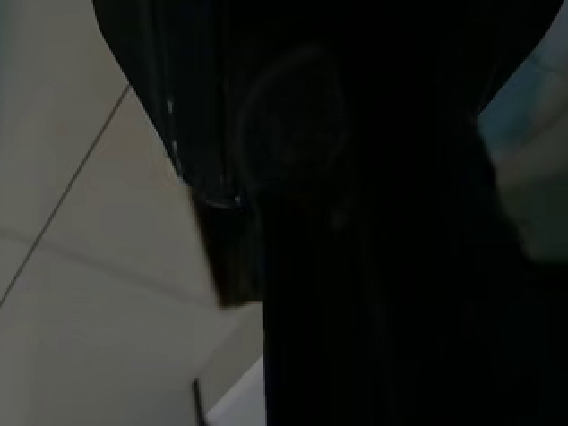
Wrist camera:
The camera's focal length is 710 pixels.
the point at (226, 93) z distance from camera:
2.9 in
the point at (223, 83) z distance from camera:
2.9 in
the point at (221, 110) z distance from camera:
3.0 in
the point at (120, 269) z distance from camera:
36.4 in
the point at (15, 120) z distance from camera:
30.3 in
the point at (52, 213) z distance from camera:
33.0 in
